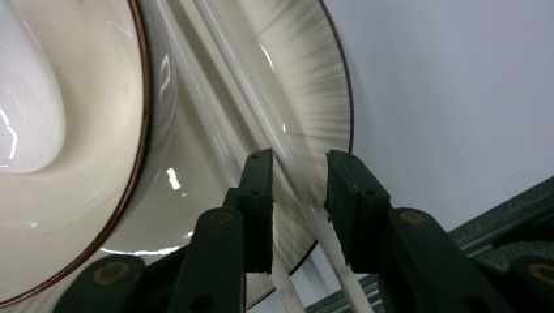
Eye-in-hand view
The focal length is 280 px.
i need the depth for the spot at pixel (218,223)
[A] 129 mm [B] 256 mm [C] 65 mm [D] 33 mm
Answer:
[C]
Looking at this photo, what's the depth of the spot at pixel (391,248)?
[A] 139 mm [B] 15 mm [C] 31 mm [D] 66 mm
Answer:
[D]
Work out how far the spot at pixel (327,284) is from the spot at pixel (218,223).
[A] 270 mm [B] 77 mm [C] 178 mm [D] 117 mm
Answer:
[D]
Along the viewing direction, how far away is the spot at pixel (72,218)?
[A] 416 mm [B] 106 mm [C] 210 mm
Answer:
[B]
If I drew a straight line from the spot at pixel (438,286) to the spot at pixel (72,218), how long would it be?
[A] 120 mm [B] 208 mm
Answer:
[A]
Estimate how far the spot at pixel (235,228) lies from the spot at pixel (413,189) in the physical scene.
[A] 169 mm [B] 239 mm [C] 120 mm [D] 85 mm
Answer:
[C]
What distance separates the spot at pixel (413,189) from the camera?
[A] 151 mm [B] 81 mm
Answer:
[A]
